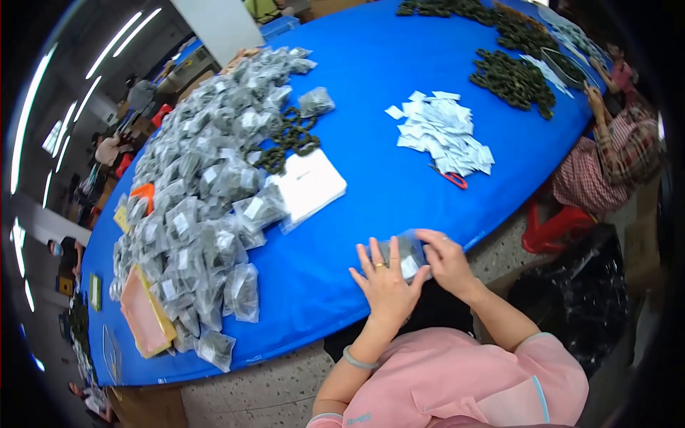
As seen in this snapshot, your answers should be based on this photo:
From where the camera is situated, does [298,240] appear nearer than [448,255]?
No

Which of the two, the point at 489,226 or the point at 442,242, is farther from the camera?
the point at 489,226

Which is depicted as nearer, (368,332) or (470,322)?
(368,332)

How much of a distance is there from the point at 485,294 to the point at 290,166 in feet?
1.737

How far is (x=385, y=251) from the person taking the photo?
389 mm

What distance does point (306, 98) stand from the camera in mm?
584

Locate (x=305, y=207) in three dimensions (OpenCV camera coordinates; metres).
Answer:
(-0.080, -0.022, 0.496)

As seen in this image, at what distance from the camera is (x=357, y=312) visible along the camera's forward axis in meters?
0.393

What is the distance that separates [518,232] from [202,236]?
145.8 centimetres

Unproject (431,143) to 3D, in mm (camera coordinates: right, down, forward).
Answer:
(213, -171, 463)

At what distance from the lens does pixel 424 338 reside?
367 millimetres

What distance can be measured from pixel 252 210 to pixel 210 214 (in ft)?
0.492

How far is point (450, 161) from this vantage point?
43.5 centimetres

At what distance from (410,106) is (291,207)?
41.8cm

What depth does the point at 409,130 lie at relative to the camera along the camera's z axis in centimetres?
49.3

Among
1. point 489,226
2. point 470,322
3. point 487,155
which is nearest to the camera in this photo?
point 489,226

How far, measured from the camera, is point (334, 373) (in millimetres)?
320

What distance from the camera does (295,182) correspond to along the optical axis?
53.1 cm

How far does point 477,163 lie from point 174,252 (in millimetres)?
758

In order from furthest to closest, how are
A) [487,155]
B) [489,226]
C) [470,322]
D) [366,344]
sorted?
[470,322] > [487,155] > [489,226] > [366,344]

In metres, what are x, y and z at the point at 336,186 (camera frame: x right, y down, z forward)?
(-0.009, -0.069, 0.494)

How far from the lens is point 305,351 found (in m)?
1.092

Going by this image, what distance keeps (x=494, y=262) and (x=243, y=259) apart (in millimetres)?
1191
